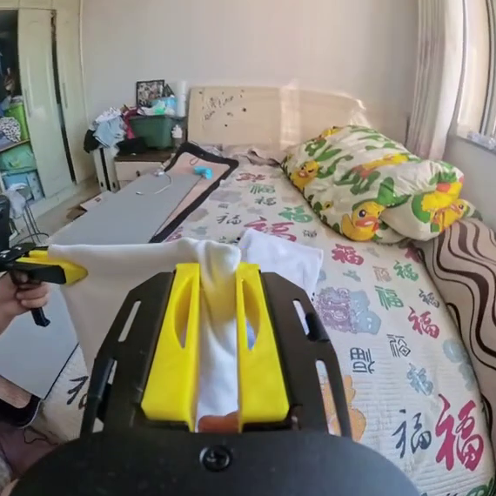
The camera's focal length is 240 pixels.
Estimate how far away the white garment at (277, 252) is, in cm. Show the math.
Real size ~ 29.3 cm
Endpoints: (243, 233), (319, 275)
Size in pixels = sqrt((319 - 243)**2 + (275 - 233)**2) = 87 px
Depth = focal length * real size / size in pixels = 240 * 29.3 / 87 = 80.8 cm
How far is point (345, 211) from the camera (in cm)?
93.3
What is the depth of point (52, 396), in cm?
44.4
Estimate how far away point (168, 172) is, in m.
1.694
